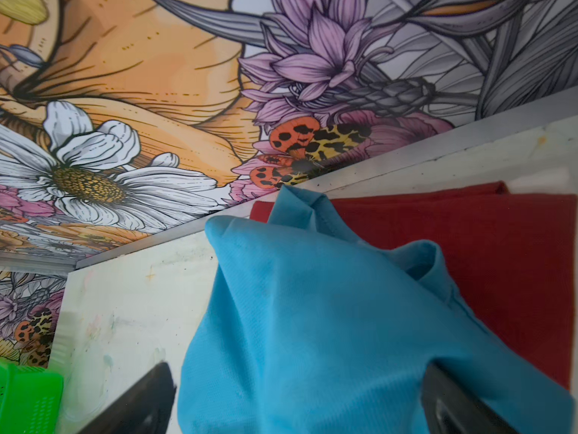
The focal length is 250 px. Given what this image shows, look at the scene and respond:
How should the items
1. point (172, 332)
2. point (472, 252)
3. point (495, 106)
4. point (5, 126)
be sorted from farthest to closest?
point (172, 332), point (5, 126), point (495, 106), point (472, 252)

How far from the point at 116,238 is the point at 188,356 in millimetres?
494

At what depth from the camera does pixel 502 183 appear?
13.4cm

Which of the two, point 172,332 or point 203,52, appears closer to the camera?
point 203,52

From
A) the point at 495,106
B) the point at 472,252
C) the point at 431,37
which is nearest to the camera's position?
the point at 472,252

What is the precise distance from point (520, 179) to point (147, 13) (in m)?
0.24

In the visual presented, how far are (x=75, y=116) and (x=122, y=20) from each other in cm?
11.2

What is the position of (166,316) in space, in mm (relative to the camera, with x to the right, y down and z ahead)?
(-187, 144, 389)

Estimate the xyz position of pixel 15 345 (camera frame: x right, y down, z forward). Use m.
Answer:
(-0.738, 0.325, 0.687)

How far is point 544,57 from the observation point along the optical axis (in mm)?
161

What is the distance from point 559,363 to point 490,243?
5.3 centimetres

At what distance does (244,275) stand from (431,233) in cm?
10.9

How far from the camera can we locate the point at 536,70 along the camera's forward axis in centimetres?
16.9

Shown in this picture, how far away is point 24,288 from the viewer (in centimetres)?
72.7

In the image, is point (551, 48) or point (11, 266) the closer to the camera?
point (551, 48)

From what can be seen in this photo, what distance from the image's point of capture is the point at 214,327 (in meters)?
0.17

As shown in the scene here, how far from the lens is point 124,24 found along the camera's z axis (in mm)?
150

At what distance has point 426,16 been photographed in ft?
0.46

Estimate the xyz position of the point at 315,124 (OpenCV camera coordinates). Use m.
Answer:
(0.023, -0.073, 0.221)

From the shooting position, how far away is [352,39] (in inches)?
6.03

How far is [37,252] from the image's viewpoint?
70.0 cm

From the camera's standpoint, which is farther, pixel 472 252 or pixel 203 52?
pixel 203 52

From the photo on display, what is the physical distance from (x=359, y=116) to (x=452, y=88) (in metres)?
0.07
